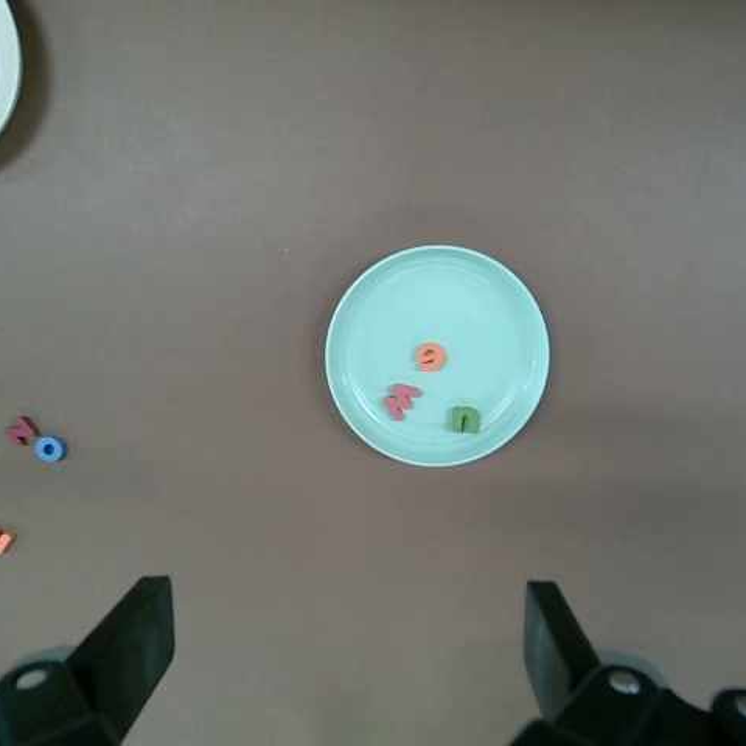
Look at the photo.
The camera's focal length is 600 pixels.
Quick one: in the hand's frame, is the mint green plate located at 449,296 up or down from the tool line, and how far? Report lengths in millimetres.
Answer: It's 87 millimetres up in the gripper's frame.
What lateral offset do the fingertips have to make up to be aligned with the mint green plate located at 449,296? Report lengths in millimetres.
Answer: 65 millimetres to the right or so.
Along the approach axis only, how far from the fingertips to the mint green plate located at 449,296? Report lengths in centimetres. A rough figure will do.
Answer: That'd be 39 centimetres.
